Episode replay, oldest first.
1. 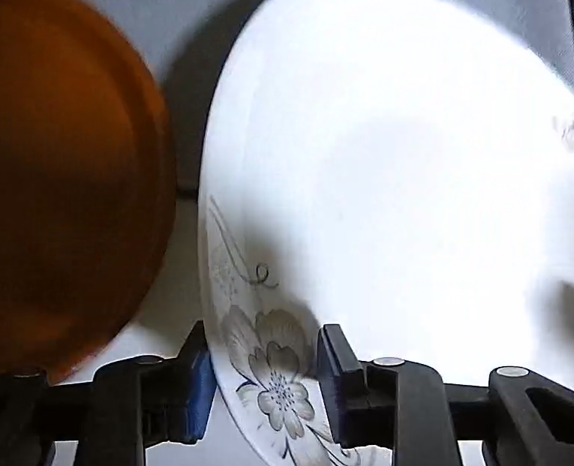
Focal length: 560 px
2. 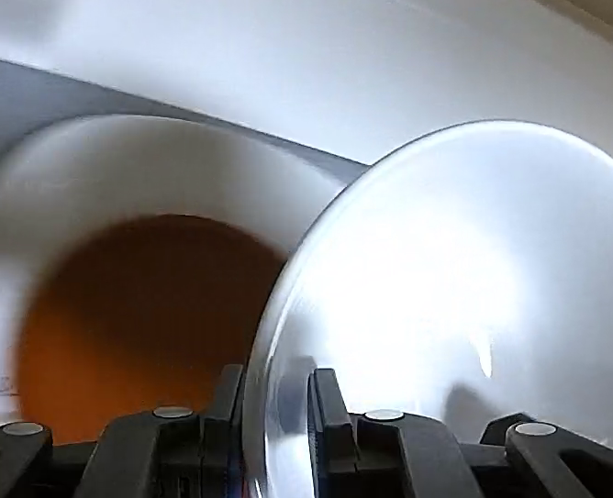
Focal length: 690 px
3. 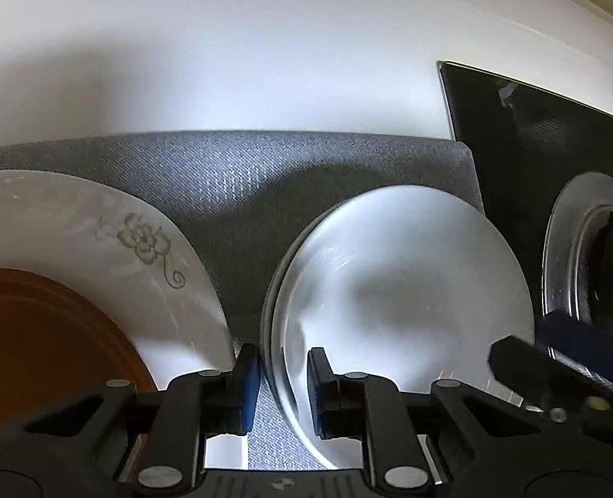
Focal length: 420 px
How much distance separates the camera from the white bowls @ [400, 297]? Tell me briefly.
About 17.1 centimeters from the camera.

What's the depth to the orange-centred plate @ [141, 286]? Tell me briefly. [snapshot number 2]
Roughly 29.2 centimeters from the viewpoint.

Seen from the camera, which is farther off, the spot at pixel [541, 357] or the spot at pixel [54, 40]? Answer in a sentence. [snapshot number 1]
The spot at pixel [541, 357] sits farther back.

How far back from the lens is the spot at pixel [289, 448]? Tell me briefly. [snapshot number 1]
Roughly 13.4 centimeters.

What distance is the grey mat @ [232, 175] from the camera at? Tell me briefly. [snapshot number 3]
About 20.0 centimeters.

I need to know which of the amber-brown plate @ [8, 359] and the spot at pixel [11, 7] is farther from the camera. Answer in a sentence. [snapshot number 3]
I think the spot at pixel [11, 7].

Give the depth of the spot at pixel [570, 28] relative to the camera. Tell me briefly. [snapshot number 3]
Looks like 30.3 centimeters.

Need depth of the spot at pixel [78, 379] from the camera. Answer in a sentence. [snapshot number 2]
The spot at pixel [78, 379] sits about 26.8 centimeters away.

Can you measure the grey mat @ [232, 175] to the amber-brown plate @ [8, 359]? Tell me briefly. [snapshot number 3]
Roughly 13.8 centimeters.

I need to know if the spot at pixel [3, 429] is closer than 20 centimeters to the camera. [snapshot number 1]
Yes.

